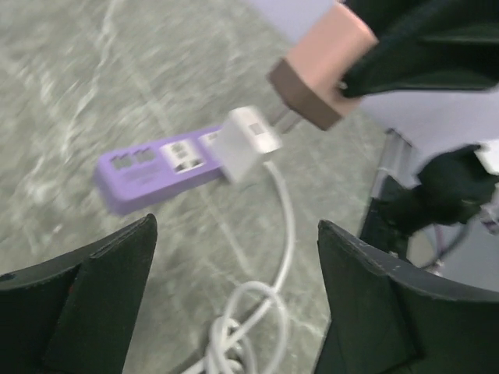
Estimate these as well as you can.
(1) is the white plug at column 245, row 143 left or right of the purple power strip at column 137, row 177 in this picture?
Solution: Right
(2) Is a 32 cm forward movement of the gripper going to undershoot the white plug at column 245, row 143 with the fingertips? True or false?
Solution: False
